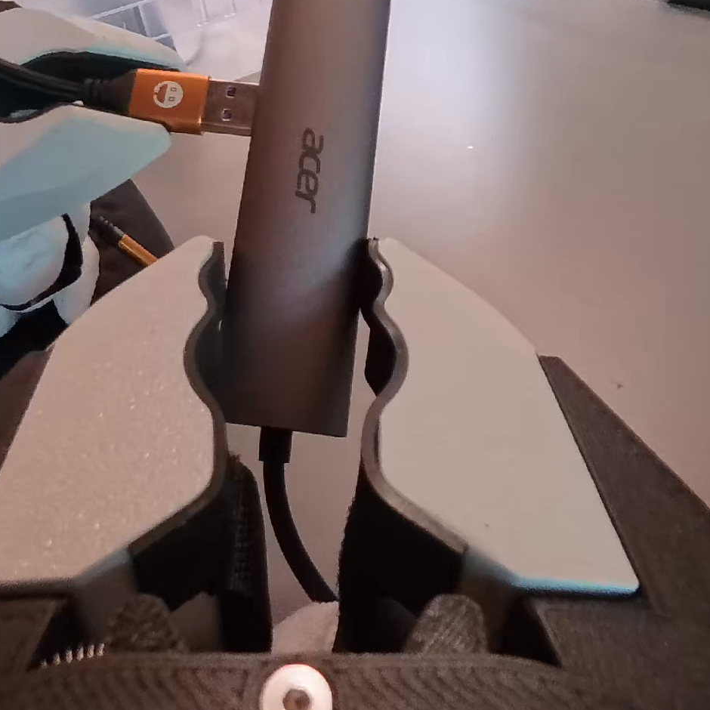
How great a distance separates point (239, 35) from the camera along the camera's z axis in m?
0.438

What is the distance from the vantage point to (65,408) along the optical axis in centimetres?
8.1

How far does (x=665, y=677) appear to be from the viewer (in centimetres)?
6.3

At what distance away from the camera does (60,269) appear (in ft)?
0.548

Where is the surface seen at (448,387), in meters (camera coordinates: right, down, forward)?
(0.013, 0.004, 0.090)

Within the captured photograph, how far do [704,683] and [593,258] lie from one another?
235 millimetres

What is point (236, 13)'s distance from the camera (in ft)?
1.394

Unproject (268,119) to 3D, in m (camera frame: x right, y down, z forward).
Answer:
(-0.020, -0.054, 0.131)

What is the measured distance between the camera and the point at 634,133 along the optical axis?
347mm

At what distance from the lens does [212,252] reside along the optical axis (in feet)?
0.380

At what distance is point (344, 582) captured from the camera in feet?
0.595

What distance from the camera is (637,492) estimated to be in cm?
7.9

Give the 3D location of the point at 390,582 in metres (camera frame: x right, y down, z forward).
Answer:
(0.004, 0.027, 0.080)
